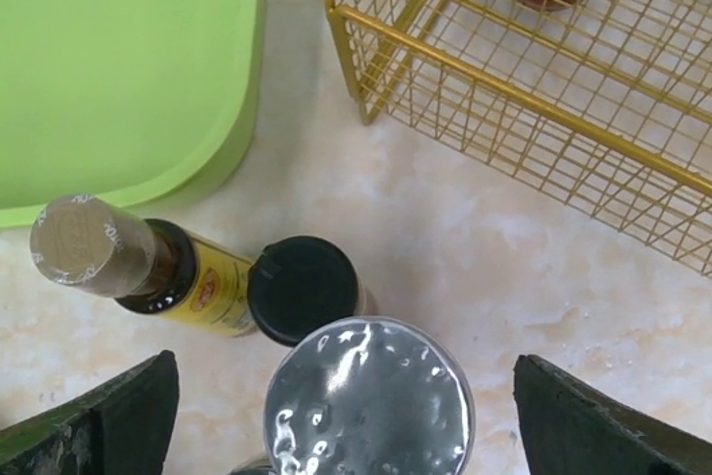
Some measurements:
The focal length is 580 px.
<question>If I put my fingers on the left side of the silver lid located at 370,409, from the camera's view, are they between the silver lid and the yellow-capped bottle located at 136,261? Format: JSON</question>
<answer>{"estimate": "yes"}</answer>
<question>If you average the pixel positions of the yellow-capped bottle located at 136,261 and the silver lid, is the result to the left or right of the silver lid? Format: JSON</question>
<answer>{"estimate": "left"}</answer>
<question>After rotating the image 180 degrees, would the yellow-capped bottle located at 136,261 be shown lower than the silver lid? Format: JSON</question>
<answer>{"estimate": "yes"}</answer>
